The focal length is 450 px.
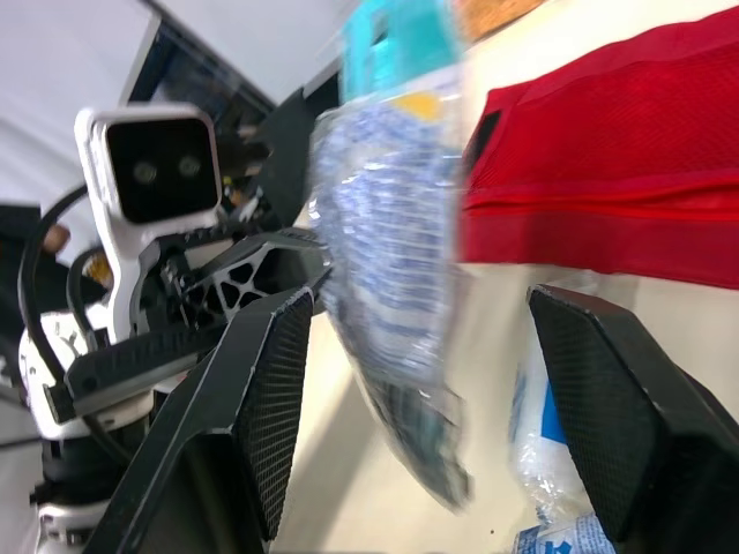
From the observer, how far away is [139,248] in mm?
184

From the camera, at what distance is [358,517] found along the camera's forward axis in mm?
287

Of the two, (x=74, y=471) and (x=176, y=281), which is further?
(x=74, y=471)

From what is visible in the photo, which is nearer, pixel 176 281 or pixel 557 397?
pixel 557 397

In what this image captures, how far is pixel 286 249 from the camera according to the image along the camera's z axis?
150 millimetres

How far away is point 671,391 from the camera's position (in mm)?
61

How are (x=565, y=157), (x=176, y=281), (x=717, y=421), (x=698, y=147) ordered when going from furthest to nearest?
(x=565, y=157) > (x=698, y=147) > (x=176, y=281) > (x=717, y=421)

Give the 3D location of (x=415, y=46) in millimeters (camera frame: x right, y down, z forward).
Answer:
(9, -51, 101)

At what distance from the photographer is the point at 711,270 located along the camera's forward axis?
0.207 m

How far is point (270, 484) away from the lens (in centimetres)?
6.8

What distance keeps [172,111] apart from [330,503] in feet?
0.876

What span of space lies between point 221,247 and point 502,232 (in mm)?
200

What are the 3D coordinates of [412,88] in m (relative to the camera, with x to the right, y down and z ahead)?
(0.008, -0.041, 0.098)

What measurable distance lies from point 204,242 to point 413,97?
0.377 feet

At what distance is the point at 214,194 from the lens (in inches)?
7.77

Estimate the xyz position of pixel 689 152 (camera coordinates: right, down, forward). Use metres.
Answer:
(0.163, -0.063, 0.233)

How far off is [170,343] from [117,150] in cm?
7.8

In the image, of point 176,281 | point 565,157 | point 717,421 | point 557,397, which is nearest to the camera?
point 717,421

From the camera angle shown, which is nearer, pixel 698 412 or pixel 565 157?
pixel 698 412

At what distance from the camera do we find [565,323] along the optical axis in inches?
3.34

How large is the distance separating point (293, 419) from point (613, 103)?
0.309m

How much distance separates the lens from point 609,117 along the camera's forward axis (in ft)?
0.963

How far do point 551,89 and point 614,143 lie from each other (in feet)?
0.357
